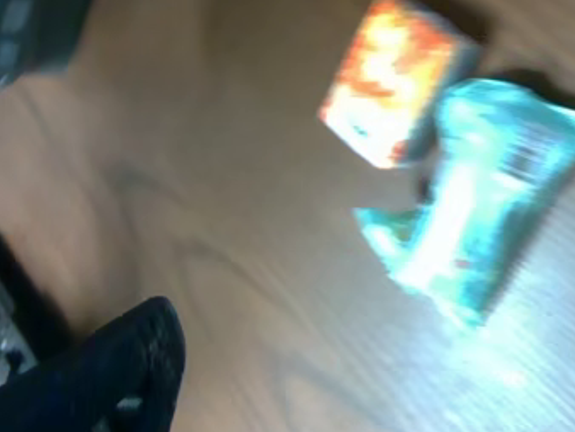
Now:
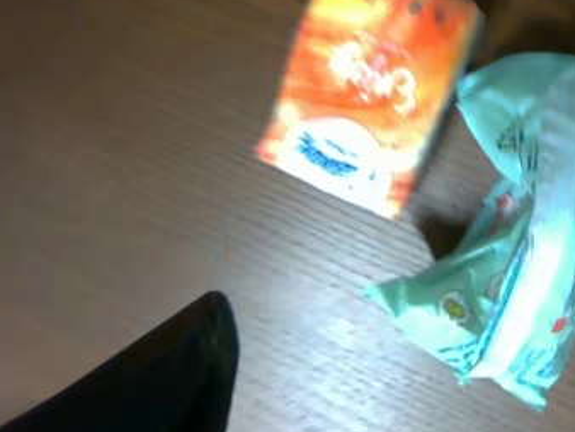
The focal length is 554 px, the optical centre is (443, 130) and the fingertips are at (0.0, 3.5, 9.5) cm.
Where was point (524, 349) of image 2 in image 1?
[437, 274]
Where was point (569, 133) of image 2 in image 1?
[484, 134]
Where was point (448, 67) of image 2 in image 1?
[433, 78]
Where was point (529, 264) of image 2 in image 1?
[435, 213]
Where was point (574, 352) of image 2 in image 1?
[494, 300]
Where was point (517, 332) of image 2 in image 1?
[429, 260]
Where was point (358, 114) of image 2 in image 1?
[375, 99]
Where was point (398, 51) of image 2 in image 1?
[404, 64]
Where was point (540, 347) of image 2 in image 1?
[447, 276]
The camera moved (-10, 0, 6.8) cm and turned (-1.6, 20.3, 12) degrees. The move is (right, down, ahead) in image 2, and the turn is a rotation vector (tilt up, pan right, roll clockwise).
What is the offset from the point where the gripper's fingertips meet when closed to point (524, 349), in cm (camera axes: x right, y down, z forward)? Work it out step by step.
In image 1: (437, 274)
Lens distortion: small
Without the rotation = (437, 274) rotated by (1.6, -20.3, -12) degrees = (265, 285)
Parallax in x = 265 - 524 = -259 px
Pixels from centre = 265 - 443 = -178 px
Depth = (focal length * move right - pixels from centre * move ahead) / parallax = (554 * (-10) - (-178) * 6.8) / (-259) = (-5540 - (-1210.4)) / (-259) = -4329.6 / (-259) = 16.7 cm
Right of the camera = (x - centre x) * depth / focal length = (524 - 443) * 16.7 / 554 = 2.4 cm
Down from the camera = (y - centre y) * depth / focal length = (349 - 130) * 16.7 / 554 = 6.6 cm
From the fingertips = (right, down, depth) - fingertips = (2.4, 6.6, 16.7) - (0.0, 3.5, 9.5) = (2.4, 3.1, 7.2) cm
Is that point where the fingertips would close? no
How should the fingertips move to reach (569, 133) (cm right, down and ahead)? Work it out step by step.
In image 1: (484, 134)
Lens distortion: small
Without the rotation = (484, 134) rotated by (1.6, -20.3, -12) degrees = (283, 131)
Parallax in x = 283 - 569 = -286 px
Pixels from centre = 283 - 443 = -160 px
Depth = (focal length * move right - pixels from centre * move ahead) / parallax = (554 * (-10) - (-160) * 6.8) / (-286) = (-5540 - (-1088)) / (-286) = -4452 / (-286) = 15.6 cm
Right of the camera = (x - centre x) * depth / focal length = (569 - 443) * 15.6 / 554 = 3.5 cm
Down from the camera = (y - centre y) * depth / focal length = (133 - 130) * 15.6 / 554 = 0.1 cm
From the fingertips = (right, down, depth) - fingertips = (3.5, 0.1, 15.6) - (0.0, 3.5, 9.5) = (3.5, -3.4, 6.1) cm
Is that point where the fingertips would close? no
